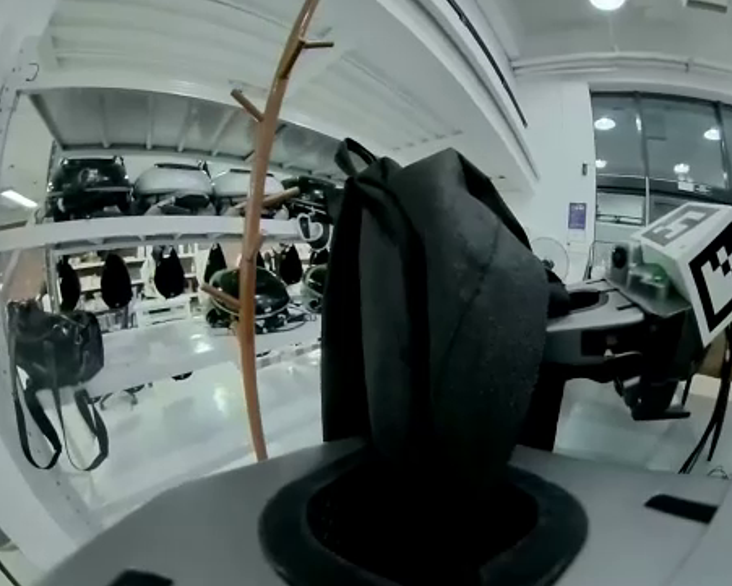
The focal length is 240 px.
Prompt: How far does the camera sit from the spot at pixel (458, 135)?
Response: ~2.675 m

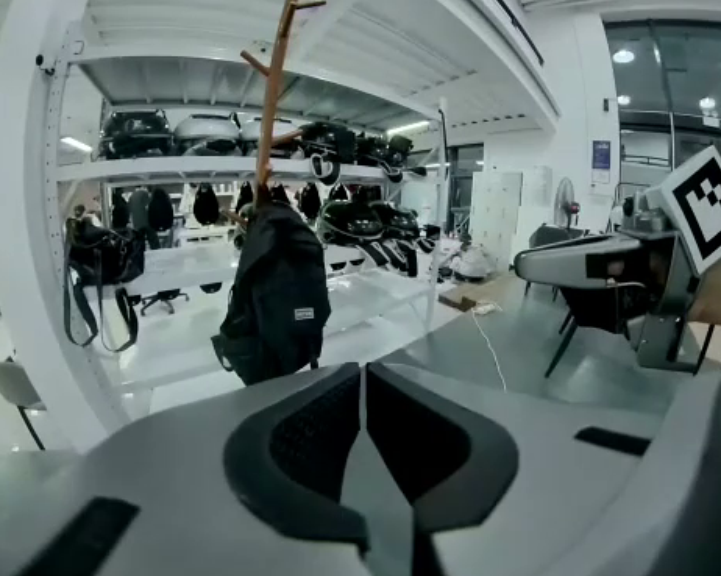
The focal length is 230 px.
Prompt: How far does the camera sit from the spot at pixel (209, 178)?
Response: ~1.135 m

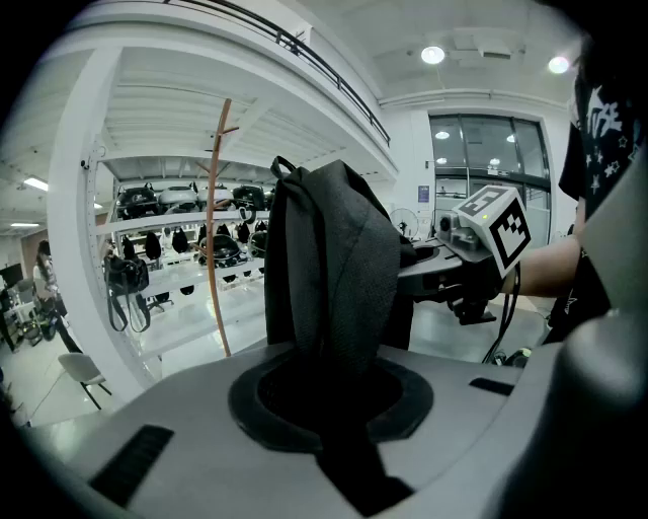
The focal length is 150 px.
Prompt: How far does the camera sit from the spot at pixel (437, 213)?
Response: ~3.615 m

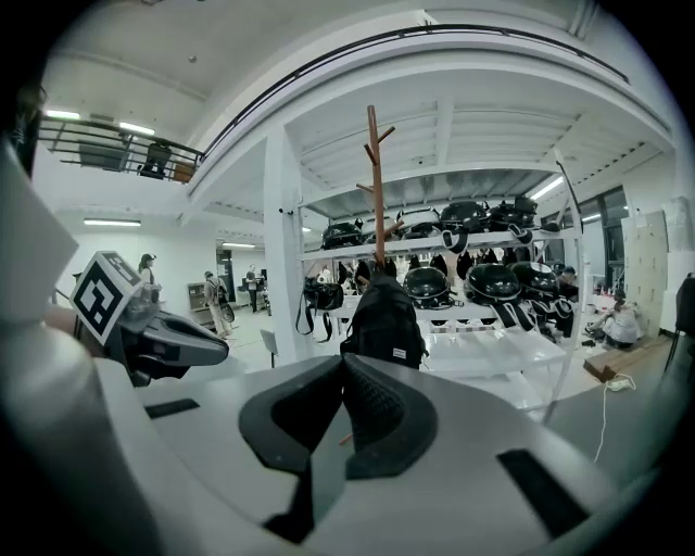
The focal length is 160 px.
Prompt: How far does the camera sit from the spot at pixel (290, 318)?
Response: ~1.204 m

